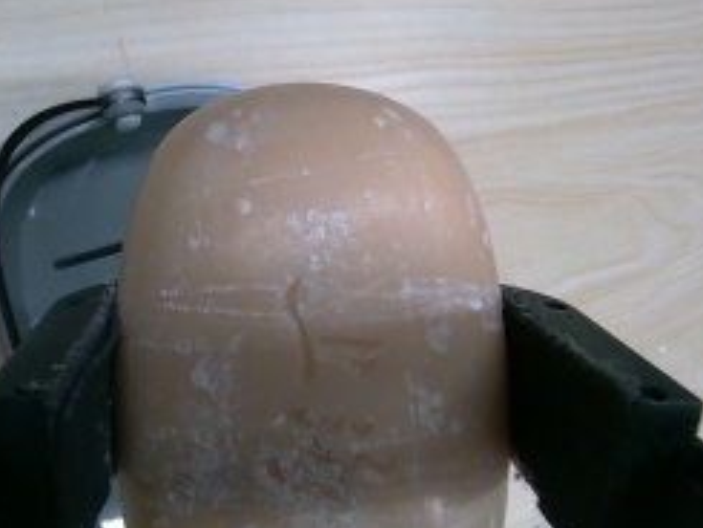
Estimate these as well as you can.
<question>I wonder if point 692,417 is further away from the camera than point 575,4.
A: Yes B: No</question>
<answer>B</answer>
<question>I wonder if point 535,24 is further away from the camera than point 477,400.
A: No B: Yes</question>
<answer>B</answer>
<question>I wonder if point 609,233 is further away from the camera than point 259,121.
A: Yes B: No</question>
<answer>A</answer>
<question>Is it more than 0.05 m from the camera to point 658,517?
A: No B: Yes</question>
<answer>B</answer>
